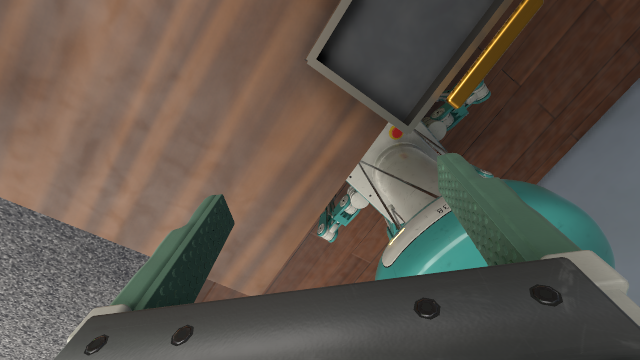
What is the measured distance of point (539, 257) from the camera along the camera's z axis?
0.075 metres

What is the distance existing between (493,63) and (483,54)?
0.011 meters

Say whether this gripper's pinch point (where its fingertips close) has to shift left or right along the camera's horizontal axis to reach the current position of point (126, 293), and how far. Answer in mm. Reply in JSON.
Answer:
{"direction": "left", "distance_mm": 69}

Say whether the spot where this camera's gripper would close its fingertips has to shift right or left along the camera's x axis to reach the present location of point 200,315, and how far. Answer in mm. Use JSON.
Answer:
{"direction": "left", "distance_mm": 31}

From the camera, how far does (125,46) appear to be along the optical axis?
23.7cm

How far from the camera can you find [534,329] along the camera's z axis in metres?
0.047

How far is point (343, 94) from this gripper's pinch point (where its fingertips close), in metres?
0.148

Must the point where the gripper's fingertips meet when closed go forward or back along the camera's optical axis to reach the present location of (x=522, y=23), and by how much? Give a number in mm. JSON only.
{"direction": "forward", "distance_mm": 54}

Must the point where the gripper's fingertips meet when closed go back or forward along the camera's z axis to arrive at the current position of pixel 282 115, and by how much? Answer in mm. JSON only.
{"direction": "forward", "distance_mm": 121}

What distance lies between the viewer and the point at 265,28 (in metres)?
0.243

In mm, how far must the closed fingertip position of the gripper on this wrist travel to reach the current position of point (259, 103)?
150

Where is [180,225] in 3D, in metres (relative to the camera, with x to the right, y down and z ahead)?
(-0.147, 0.048, 0.306)

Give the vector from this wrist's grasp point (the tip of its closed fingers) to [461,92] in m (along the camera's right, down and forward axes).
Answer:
(0.103, -0.073, 0.069)

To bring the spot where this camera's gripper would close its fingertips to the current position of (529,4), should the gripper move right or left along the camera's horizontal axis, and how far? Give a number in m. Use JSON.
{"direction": "right", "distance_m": 0.141}

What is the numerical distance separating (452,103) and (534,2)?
0.082 m

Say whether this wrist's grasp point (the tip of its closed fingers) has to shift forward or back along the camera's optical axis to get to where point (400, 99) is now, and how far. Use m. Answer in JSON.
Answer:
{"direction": "forward", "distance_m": 0.092}

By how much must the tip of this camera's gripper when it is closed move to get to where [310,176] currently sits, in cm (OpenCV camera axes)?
(-1.4, -1.0, 14.8)

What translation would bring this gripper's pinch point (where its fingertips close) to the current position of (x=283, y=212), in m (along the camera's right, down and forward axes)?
(-0.044, 0.029, 0.161)

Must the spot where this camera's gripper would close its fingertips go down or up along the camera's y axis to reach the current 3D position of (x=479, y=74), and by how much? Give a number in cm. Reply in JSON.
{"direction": "up", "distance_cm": 8.5}
